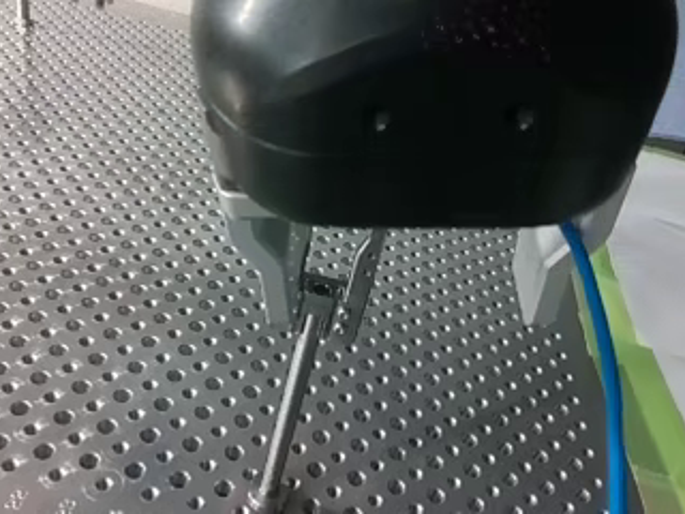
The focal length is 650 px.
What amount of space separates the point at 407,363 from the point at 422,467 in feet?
0.246

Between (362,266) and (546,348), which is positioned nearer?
(362,266)

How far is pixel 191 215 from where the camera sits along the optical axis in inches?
18.27

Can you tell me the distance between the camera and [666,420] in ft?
1.298

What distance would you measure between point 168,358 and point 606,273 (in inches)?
14.23

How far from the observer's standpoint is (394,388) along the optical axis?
1.205 feet

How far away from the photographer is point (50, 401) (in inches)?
12.39

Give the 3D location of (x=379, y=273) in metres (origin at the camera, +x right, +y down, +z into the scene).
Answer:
(0.026, 0.011, 0.457)

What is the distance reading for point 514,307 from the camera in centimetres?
45.9

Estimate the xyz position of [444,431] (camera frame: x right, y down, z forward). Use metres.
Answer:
(0.055, 0.095, 0.349)

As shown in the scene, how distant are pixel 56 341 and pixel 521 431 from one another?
0.255 meters

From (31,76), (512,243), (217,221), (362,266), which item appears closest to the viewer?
(362,266)

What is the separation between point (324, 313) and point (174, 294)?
19.1cm

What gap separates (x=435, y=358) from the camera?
1.306ft

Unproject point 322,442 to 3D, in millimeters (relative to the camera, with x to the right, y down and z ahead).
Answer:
(-10, 94, 328)

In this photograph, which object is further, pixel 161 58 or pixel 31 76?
pixel 161 58

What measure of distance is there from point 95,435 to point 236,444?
64 millimetres

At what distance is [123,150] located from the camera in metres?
0.514

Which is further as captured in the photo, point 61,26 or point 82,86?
point 61,26

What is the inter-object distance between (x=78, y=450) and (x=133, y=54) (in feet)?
1.610

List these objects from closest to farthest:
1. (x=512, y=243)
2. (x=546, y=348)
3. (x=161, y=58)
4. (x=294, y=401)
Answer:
(x=294, y=401) → (x=546, y=348) → (x=512, y=243) → (x=161, y=58)

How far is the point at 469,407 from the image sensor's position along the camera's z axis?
36.8 cm

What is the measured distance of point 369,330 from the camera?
1.323 ft
